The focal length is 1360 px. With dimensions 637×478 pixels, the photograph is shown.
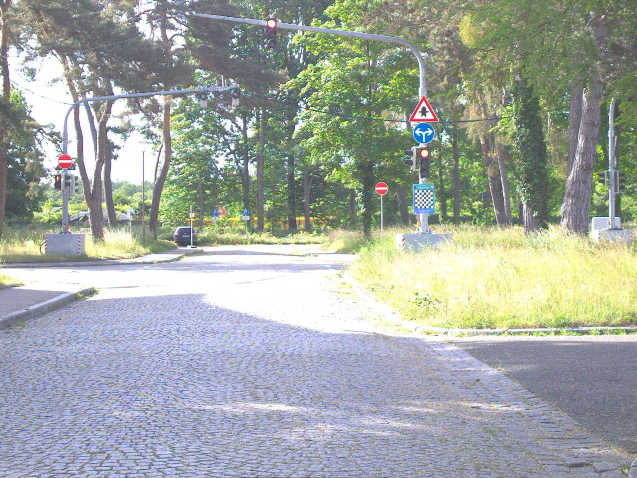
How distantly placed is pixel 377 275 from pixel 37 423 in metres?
22.3

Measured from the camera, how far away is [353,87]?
224 ft

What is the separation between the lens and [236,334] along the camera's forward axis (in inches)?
709

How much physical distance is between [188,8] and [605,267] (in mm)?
58380

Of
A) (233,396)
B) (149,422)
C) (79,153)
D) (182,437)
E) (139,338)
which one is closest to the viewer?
(182,437)

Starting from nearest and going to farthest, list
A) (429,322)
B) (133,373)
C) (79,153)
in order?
1. (133,373)
2. (429,322)
3. (79,153)

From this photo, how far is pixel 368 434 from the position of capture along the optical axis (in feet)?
32.2

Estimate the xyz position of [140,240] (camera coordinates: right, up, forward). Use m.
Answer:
(-8.08, -0.07, 61.90)

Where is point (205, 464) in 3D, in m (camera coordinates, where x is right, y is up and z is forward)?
(-0.71, -1.40, 8.51)

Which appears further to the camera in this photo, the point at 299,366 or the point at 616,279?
the point at 616,279

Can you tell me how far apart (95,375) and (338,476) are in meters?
5.76

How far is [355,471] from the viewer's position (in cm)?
840

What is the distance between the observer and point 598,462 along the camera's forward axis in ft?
29.8

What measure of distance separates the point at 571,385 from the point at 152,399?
3.98 m

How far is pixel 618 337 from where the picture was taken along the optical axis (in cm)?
1803

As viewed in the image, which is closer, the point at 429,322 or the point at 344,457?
the point at 344,457

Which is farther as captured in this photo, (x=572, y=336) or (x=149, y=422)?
(x=572, y=336)

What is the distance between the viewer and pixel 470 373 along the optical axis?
14.1 meters

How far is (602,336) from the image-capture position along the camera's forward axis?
18.4 m

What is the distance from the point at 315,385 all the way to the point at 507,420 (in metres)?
2.19

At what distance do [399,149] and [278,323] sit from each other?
149 feet

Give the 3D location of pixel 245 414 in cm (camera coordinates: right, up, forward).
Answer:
(-57, -136, 1063)

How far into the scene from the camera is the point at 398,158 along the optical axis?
233 feet
